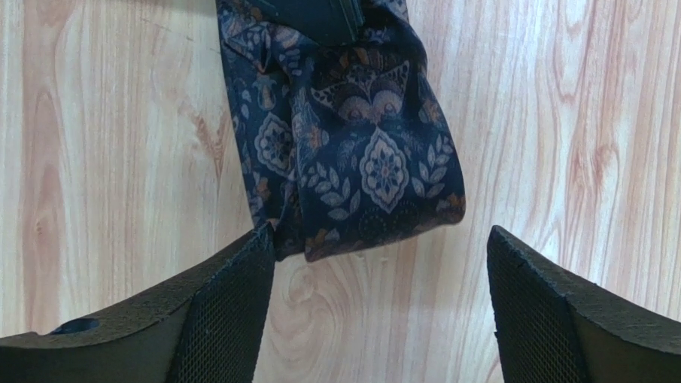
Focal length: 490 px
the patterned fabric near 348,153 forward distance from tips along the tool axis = 0.02 m
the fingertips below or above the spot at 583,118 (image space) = below
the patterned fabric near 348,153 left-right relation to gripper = left
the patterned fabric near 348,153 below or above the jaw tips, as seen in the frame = above
